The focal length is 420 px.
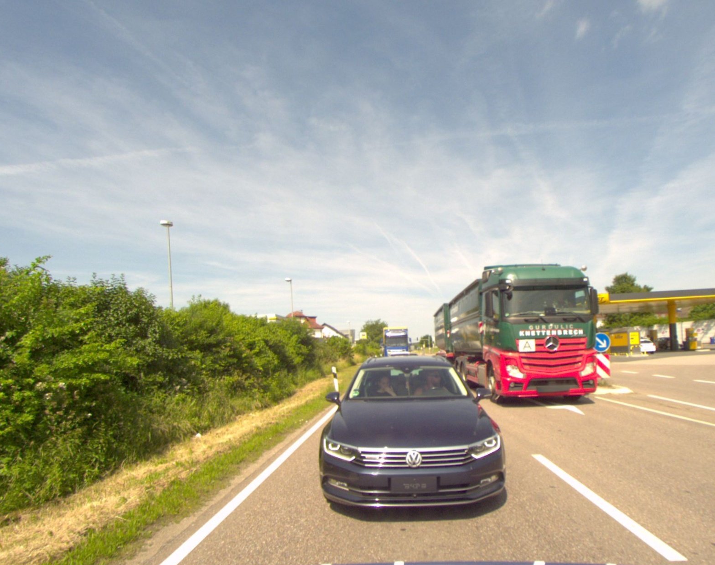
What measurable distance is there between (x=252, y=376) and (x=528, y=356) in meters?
9.99

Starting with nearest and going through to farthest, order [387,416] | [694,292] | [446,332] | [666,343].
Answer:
1. [387,416]
2. [446,332]
3. [694,292]
4. [666,343]

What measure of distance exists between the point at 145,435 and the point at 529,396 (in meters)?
10.6

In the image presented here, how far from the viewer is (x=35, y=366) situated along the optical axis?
24.7 ft

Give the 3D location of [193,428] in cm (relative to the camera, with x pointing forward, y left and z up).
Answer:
(1020, 398, -362)

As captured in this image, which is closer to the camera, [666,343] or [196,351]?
[196,351]

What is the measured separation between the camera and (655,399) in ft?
34.9

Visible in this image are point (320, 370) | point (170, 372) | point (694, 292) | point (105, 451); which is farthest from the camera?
point (694, 292)

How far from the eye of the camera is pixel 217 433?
1075cm

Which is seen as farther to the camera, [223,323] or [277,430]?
[223,323]

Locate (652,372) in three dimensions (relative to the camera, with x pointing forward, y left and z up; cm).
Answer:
(1945, -1523, -453)

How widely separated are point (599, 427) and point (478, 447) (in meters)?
5.66

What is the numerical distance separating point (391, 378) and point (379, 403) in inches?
24.9

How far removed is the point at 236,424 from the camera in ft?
38.5

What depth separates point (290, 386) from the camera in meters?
18.9

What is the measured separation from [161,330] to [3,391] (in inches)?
189

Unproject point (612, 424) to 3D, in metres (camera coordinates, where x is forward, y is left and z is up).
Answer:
(7.69, -5.27, -2.88)

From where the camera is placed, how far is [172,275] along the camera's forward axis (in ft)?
79.3

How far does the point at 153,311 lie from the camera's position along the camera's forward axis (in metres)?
12.6

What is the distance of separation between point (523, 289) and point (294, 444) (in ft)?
24.0

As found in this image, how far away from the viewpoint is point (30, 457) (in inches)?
255

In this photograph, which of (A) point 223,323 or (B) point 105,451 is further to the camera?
(A) point 223,323

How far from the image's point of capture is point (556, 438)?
6.79 metres
